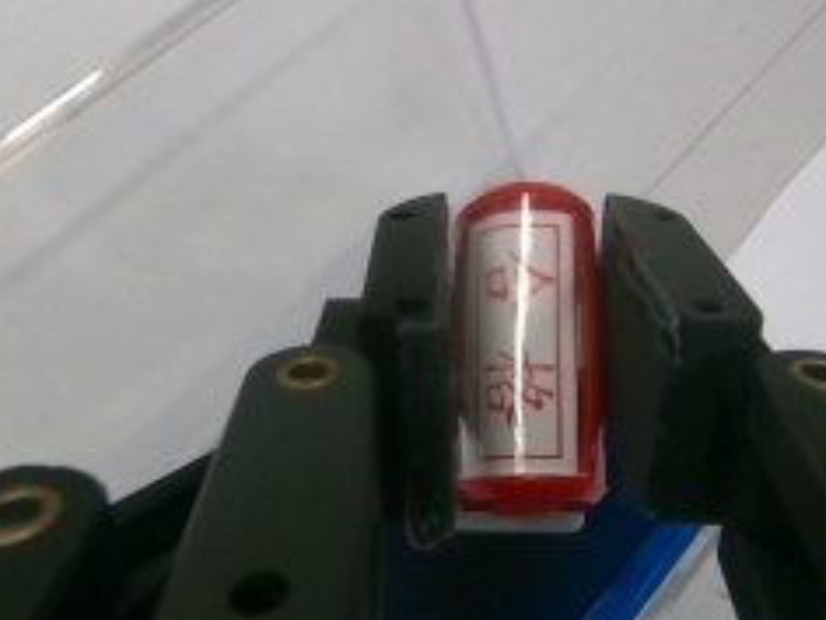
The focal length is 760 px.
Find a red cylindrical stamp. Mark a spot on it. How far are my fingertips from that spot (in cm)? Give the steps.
Where the fingertips would meet: at (506, 300), depth ≈ 10.8 cm
Red cylindrical stamp: at (526, 236), depth ≈ 10.9 cm
Forward = object depth - fingertip depth = 10.9 - 10.8 = 0.1 cm
Right of the fingertips ≈ 0.3 cm
Down from the fingertips ≈ -0.9 cm
Straight-line distance = √(forward² + right² + down²) = √(0.1² + 0.3² + (-0.9)²) = 1.0 cm
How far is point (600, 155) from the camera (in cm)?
22.0
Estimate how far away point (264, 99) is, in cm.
22.8
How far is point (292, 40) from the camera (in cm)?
23.9
